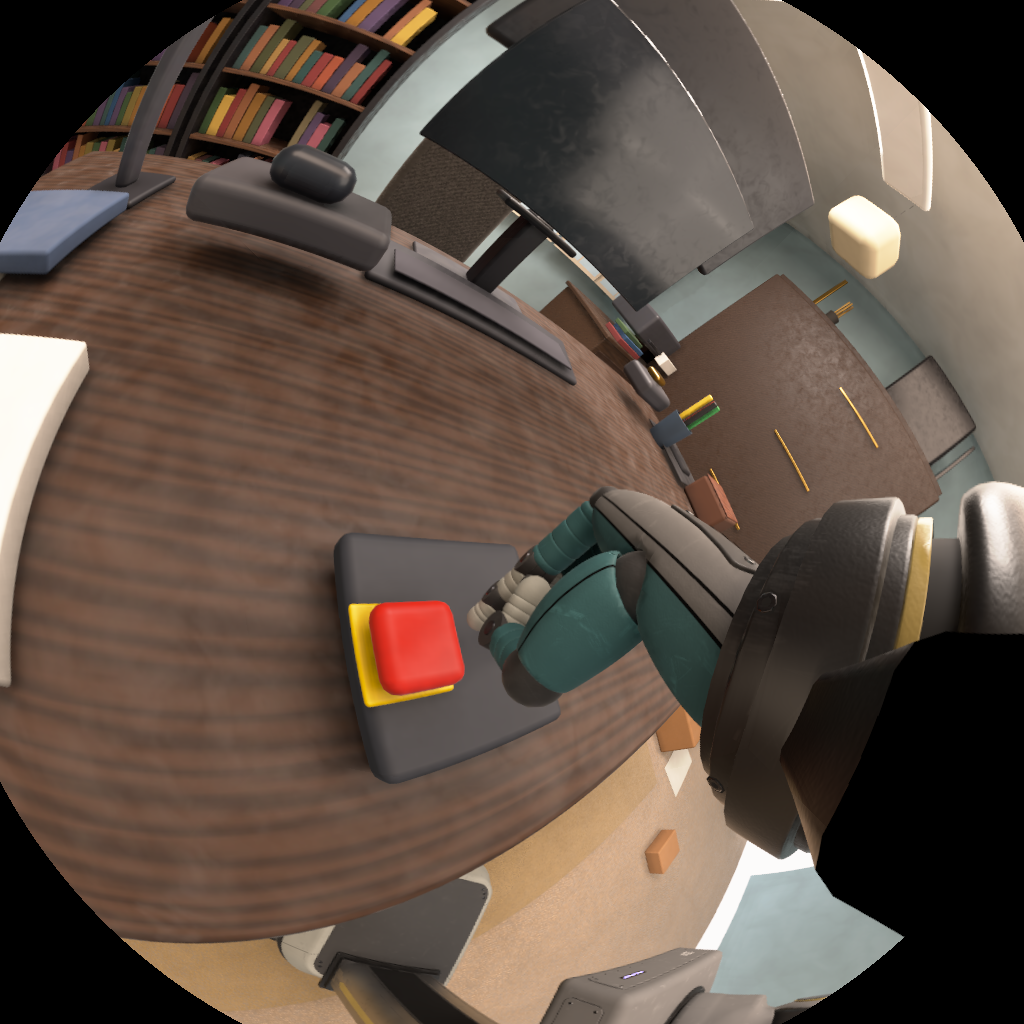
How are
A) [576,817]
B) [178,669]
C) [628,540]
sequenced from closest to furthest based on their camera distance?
1. [628,540]
2. [178,669]
3. [576,817]

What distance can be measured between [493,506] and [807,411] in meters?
2.062

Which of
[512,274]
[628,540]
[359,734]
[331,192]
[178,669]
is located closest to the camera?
[628,540]

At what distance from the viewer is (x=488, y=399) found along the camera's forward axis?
0.423m

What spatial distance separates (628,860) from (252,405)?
80.00 inches

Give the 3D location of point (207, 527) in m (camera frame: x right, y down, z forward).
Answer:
(-0.176, 0.009, 0.148)

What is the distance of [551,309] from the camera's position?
207.0cm

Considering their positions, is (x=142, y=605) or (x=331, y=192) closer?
(x=142, y=605)

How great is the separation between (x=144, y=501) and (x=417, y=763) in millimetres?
211

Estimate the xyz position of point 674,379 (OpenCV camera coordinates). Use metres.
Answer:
(1.079, -0.880, 2.032)

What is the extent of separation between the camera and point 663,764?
4.881ft

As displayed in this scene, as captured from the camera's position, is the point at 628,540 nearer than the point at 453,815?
Yes

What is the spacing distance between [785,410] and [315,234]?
2.190 m

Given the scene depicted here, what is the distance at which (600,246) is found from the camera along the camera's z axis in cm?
47.2

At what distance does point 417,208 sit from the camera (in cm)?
92.3

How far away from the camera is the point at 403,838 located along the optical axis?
0.135m

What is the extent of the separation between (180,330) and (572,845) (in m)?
1.664

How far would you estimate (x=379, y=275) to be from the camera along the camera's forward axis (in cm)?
36.4

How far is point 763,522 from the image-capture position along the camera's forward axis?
1577 millimetres

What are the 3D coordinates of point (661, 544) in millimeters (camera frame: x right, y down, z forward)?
(33, 7, 73)

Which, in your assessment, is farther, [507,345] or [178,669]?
[507,345]

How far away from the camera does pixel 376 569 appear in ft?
0.587

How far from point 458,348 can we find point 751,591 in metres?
0.468
